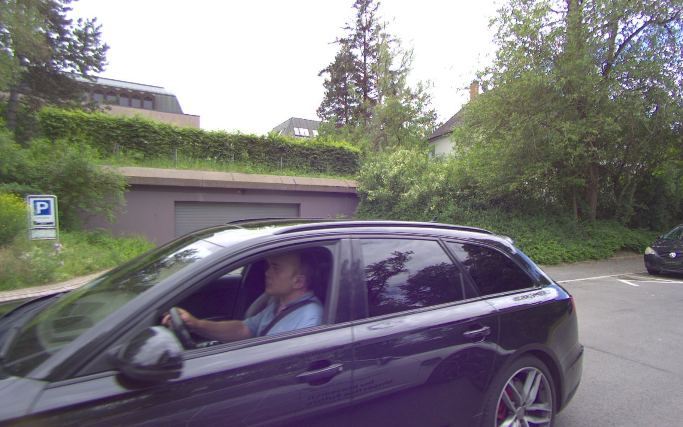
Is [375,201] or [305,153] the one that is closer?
[375,201]

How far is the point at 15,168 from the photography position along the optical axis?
10648 mm

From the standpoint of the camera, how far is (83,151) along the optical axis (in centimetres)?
1134

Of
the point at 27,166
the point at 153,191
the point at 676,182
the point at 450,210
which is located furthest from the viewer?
the point at 676,182

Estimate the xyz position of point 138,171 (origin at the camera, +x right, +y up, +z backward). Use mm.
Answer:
(-7898, 1558, -14573)

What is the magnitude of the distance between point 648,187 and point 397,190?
1055 centimetres

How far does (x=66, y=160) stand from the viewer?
11147mm

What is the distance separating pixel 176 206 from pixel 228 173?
99.7 inches

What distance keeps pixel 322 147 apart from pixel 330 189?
8.67 ft

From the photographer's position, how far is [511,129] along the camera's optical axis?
38.9 feet

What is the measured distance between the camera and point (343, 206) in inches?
759

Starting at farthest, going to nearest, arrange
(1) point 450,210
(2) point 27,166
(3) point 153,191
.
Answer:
(3) point 153,191 > (1) point 450,210 > (2) point 27,166

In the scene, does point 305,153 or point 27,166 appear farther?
point 305,153

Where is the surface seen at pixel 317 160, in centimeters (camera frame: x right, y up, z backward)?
(-130, 275, -2006)

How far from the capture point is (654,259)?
32.5ft

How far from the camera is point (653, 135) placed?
48.5ft

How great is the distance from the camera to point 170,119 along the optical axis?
16.6 m

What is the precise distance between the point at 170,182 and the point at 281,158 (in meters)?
5.83

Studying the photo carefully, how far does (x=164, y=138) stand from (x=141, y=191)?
113 inches

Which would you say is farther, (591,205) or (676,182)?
(676,182)

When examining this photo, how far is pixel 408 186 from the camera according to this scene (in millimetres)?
14410

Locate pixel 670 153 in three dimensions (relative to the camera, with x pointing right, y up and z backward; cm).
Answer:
(1348, 238, -1483)

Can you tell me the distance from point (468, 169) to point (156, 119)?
44.5 feet
